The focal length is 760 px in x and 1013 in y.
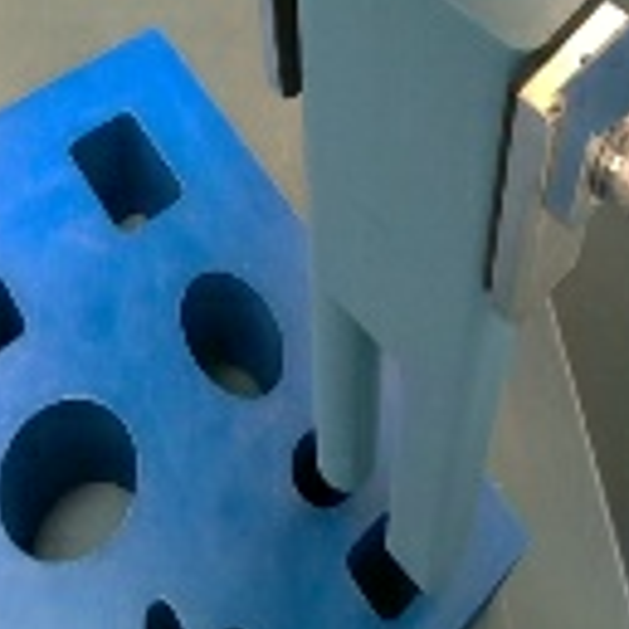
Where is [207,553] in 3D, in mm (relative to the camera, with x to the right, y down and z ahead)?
(-33, 57, 244)

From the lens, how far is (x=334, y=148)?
154mm

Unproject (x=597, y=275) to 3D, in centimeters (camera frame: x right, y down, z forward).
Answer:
(12.8, -1.3, 33.4)

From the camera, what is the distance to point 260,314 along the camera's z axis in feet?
0.96

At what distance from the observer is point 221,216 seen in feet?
0.99

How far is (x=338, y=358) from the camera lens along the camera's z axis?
201mm

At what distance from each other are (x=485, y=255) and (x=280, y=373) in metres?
0.15

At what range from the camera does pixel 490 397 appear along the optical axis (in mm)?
172

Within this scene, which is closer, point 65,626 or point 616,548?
point 65,626

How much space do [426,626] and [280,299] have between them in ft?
0.34

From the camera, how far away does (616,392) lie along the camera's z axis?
31.7 cm

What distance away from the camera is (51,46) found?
0.40 metres

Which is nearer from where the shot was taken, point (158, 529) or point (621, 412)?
point (158, 529)

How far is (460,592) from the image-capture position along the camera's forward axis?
0.803ft

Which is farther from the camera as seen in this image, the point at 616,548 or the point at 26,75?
the point at 26,75

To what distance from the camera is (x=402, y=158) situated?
14.0 centimetres

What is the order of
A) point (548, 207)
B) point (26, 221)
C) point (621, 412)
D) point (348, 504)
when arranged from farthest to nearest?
point (621, 412) > point (26, 221) > point (348, 504) > point (548, 207)

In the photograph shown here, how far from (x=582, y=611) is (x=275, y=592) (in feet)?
0.44

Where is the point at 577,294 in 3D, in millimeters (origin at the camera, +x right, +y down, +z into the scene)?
(123, -7, 345)

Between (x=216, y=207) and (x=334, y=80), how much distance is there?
165 mm

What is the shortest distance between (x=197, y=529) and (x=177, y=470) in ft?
0.06

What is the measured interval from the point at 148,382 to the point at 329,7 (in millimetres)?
158

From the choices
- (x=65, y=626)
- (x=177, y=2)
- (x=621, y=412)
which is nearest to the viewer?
(x=65, y=626)
